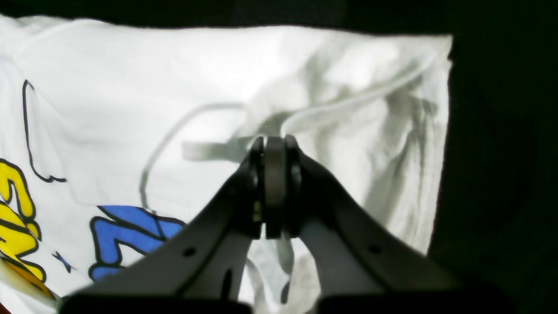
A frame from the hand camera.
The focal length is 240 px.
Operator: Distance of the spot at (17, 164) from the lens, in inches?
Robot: ~6.1 in
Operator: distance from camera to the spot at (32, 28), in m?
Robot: ~0.125 m
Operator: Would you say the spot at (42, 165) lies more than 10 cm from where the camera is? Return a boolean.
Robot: true
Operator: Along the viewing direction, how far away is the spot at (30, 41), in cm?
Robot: ~12.6 cm
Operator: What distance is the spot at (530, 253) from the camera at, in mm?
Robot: ~132 mm
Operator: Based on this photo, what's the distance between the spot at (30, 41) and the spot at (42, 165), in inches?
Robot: ~3.0 in
